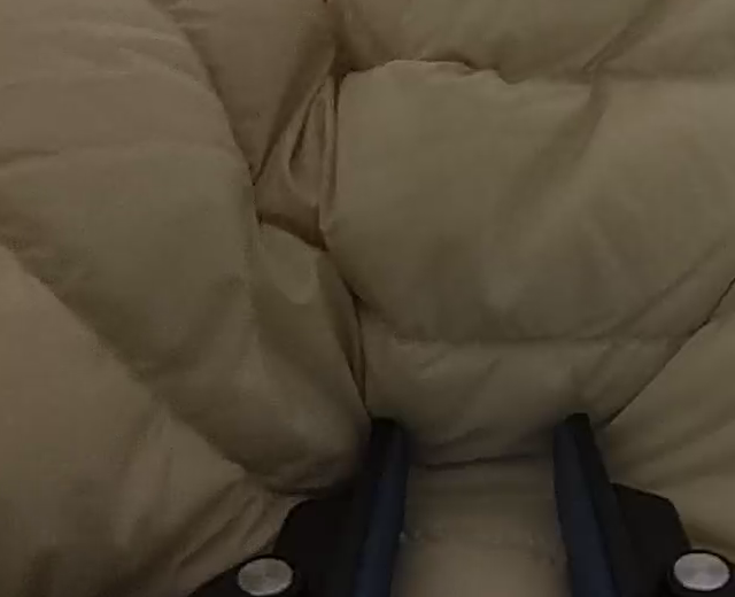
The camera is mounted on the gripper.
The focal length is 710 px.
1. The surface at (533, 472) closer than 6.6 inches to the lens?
yes
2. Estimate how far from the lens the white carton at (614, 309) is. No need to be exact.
I don't see the white carton anywhere in the frame.
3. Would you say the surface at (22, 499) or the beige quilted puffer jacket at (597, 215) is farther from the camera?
Probably the beige quilted puffer jacket at (597, 215).
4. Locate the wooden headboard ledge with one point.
I can't answer that: there isn't a wooden headboard ledge in the photo.
